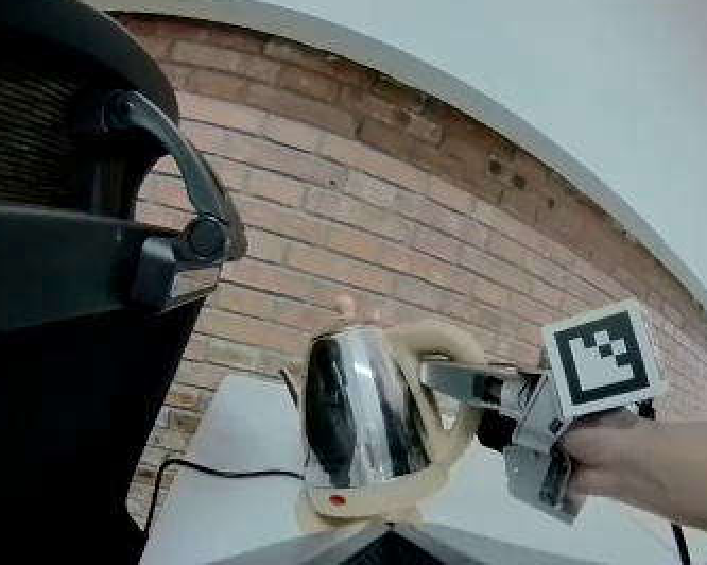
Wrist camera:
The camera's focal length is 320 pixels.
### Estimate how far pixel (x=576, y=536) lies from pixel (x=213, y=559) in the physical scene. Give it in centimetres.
Around 53.3 centimetres

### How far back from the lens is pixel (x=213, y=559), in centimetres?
Around 21.5 centimetres

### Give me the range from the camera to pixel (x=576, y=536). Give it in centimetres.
Around 33.2 centimetres

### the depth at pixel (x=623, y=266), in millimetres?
Around 859 millimetres

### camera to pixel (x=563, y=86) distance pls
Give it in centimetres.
Around 61.7 centimetres

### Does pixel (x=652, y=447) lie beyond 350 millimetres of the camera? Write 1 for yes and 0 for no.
0

